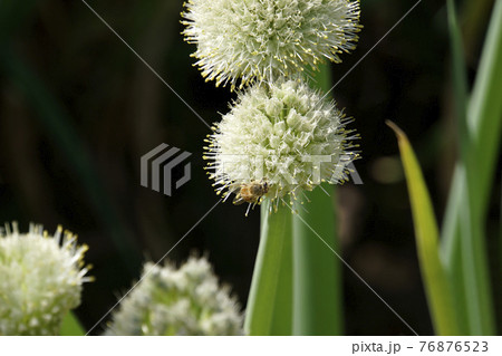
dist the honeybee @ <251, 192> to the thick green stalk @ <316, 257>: 0.06 m
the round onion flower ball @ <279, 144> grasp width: 0.05 m
